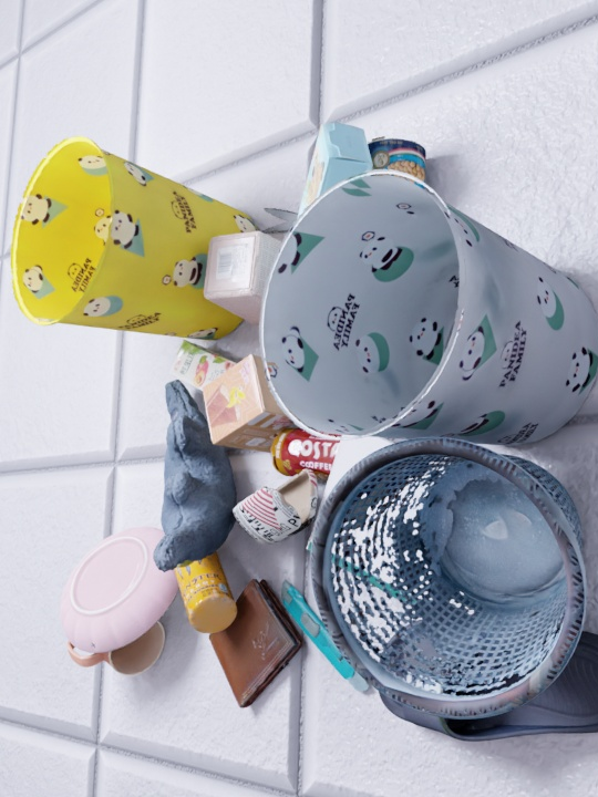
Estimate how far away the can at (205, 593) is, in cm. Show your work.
Opposite edges: (194, 560), (219, 633)
Real span ~ 9.4 cm
Span in the image = sqrt((219 - 194)**2 + (633 - 560)**2) = 77 px
Focal length ~ 1020 px
Distance from the camera = focal length * real span / span in the image = 1020 * 9.4 / 77 = 124.5 cm
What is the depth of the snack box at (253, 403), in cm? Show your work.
Opposite edges: (226, 369), (268, 450)
Real span ~ 10.9 cm
Span in the image = sqrt((268 - 226)**2 + (450 - 369)**2) = 91 px
Distance from the camera = focal length * real span / span in the image = 1020 * 10.9 / 91 = 122.2 cm
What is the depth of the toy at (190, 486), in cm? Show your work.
Opposite edges: (179, 380), (165, 570)
Real span ~ 23.5 cm
Span in the image = sqrt((179 - 165)**2 + (570 - 380)**2) = 191 px
Distance from the camera = focal length * real span / span in the image = 1020 * 23.5 / 191 = 125.5 cm
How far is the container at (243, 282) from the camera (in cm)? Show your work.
Opposite edges: (277, 233), (250, 323)
Real span ~ 11.3 cm
Span in the image = sqrt((277 - 250)**2 + (323 - 233)**2) = 94 px
Distance from the camera = focal length * real span / span in the image = 1020 * 11.3 / 94 = 122.6 cm
